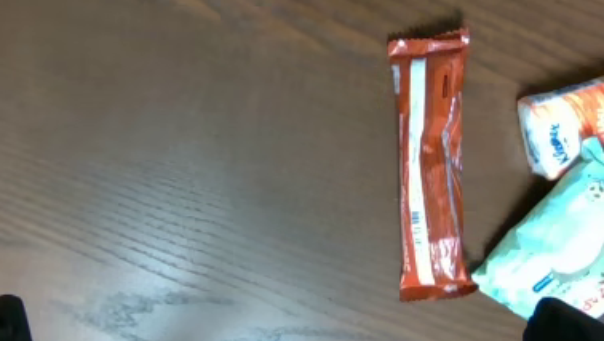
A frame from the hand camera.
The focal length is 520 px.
Question: Depth reading at the point at (315, 128), in mm? Answer in JSON.
Answer: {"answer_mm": 355}

Question: I'm wondering how far the point at (101, 50) is from the point at (421, 122). (in mm) Answer in JSON.
Answer: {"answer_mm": 217}

Question: Need depth of the point at (489, 271) from the camera. (in mm) Answer in JSON.
Answer: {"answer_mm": 358}

Question: Could you estimate how far the point at (101, 50) is from the camera, in mm? Answer in JSON.
Answer: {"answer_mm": 337}

Question: Where along the depth axis is the point at (473, 196), counting from the camera, in mm? Answer in JSON.
Answer: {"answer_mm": 370}

